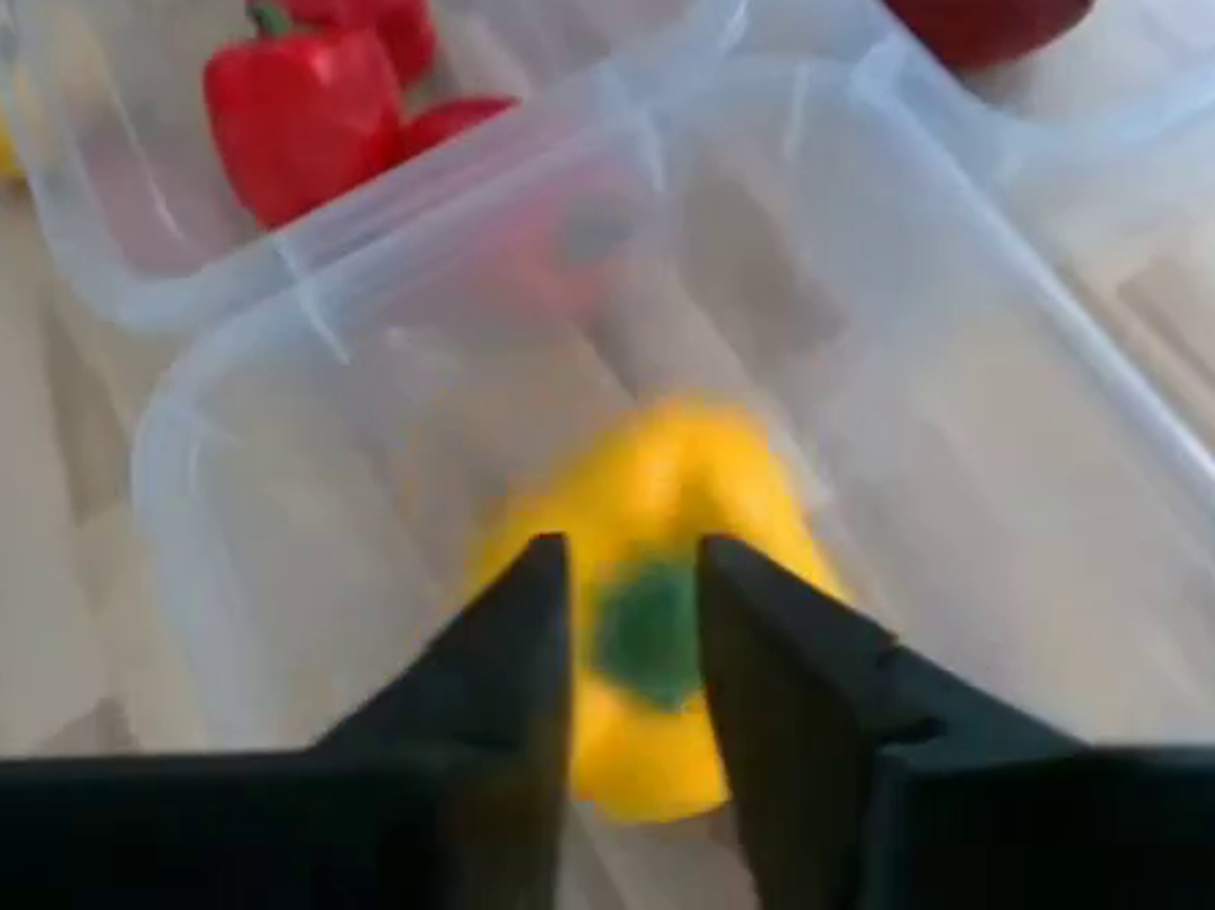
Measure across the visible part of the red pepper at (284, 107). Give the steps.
Actual size ~ 6.9 cm
Edges: (215, 142), (386, 57)
Apparent size = sqrt((386 - 215)**2 + (142 - 57)**2) = 191 px
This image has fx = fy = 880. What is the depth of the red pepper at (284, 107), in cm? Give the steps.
Distance from the camera = focal length * actual size / apparent size = 880 * 6.9 / 191 = 31.8 cm
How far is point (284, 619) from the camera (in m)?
0.328
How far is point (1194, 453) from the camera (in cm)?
30.5
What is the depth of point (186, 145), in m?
0.415
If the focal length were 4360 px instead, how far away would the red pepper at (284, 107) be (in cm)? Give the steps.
Distance from the camera = focal length * actual size / apparent size = 4360 * 6.9 / 191 = 157.5 cm
